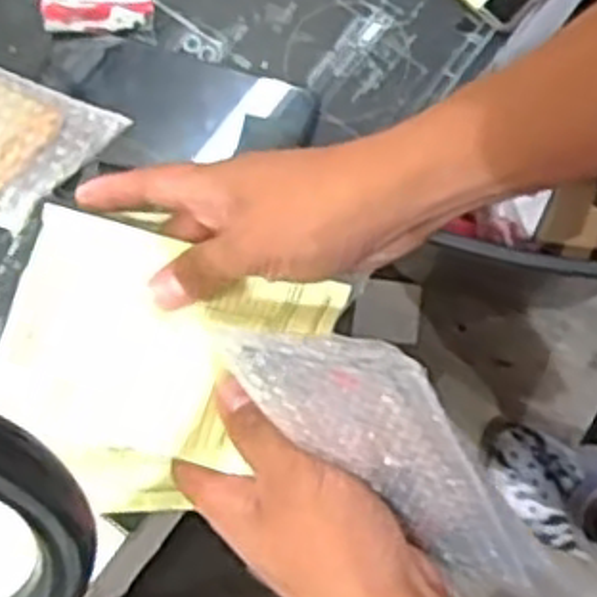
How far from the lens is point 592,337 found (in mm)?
1322

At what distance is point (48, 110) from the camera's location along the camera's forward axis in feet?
1.847

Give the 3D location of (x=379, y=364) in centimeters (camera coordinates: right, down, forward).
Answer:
(3.0, 2.3, 38.6)

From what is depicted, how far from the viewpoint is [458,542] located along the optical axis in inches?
18.86

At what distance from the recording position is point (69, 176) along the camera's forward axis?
0.539 m

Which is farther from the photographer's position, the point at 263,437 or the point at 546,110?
the point at 263,437

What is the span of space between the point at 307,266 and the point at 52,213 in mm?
134

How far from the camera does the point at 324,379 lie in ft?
1.338

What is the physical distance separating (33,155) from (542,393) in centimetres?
89.9

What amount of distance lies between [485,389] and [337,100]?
0.798 meters

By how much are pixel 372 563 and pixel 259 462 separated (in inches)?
2.61

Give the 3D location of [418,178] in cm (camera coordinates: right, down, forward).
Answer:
(5.0, -5.0, 44.3)

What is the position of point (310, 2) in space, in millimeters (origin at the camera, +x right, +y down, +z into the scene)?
(7, -170, 603)

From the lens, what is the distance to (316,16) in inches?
23.70

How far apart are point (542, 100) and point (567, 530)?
0.924 metres

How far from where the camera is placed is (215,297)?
50.9 cm

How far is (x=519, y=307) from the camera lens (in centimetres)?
132.3

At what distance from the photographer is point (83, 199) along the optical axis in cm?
54.7

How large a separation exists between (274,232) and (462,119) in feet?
0.308
